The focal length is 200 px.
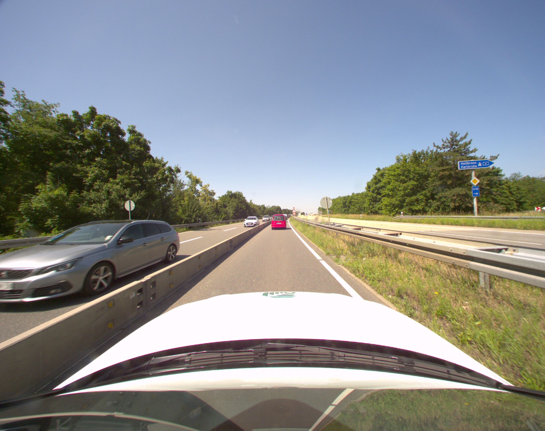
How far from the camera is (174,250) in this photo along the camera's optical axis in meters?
6.95

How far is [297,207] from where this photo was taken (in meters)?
58.3

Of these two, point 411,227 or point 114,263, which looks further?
point 411,227

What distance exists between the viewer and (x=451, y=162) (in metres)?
29.0

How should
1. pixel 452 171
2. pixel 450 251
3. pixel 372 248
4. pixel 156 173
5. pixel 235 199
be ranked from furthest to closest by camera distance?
pixel 235 199 > pixel 452 171 > pixel 156 173 > pixel 372 248 > pixel 450 251

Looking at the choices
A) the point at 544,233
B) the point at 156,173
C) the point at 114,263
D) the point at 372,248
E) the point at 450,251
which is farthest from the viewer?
the point at 156,173

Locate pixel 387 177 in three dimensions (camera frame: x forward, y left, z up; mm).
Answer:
(43171, -23505, 7609)

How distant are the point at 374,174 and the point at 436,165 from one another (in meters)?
14.9

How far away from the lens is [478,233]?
1042cm

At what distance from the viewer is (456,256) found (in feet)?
10.7

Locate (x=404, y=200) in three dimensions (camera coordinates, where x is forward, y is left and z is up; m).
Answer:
(32.63, -20.57, 2.23)

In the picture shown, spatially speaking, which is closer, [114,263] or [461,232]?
[114,263]

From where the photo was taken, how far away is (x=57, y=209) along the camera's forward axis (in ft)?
47.8

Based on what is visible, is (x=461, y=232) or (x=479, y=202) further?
(x=479, y=202)

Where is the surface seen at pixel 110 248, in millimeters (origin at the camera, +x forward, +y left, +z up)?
(4781, 3889, -793)

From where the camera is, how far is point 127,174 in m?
20.7

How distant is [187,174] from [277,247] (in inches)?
1254

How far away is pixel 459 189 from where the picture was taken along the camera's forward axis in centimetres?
2707

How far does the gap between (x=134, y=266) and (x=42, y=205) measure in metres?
14.9

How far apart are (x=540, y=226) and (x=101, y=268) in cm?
2038

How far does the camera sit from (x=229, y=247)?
9.02 metres

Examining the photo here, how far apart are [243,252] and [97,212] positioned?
48.0ft

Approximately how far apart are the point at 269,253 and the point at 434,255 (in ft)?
18.4
